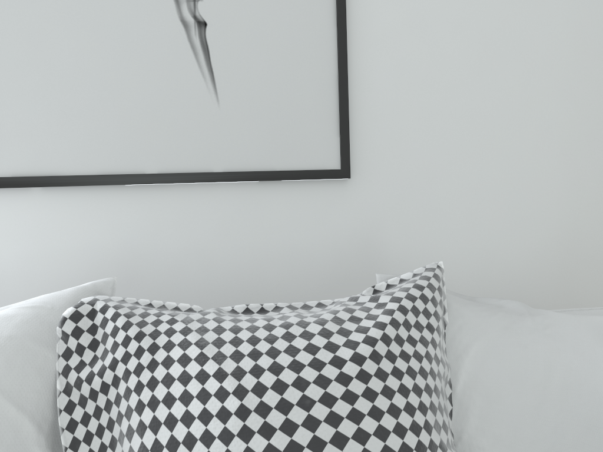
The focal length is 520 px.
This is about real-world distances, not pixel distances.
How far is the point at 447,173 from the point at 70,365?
86 centimetres

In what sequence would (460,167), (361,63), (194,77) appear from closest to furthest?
(194,77) < (361,63) < (460,167)

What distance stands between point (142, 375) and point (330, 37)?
0.77 m

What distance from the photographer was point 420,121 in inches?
44.9

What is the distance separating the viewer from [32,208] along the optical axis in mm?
955

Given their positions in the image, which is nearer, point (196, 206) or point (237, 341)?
point (237, 341)

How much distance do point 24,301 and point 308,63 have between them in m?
0.68

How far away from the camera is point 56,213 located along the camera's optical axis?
966 millimetres

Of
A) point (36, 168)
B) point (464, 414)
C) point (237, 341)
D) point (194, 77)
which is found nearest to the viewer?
point (237, 341)

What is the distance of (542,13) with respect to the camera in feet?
3.94

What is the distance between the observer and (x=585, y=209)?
1.26m

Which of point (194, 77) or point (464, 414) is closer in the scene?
point (464, 414)

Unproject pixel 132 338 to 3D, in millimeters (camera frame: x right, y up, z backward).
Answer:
(-203, -136, -629)

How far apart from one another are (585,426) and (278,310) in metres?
0.42

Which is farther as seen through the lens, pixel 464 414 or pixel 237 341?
pixel 464 414

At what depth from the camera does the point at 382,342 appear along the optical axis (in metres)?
0.63

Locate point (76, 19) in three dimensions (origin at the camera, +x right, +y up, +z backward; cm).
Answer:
(-41, 37, -95)

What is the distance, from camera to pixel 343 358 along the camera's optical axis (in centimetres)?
61

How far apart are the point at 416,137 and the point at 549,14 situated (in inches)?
17.4

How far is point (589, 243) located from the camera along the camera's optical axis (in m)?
1.27

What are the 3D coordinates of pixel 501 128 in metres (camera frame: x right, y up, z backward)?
(0.46, 0.22, -1.19)

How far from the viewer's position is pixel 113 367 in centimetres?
61

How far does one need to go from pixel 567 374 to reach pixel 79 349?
24.7 inches
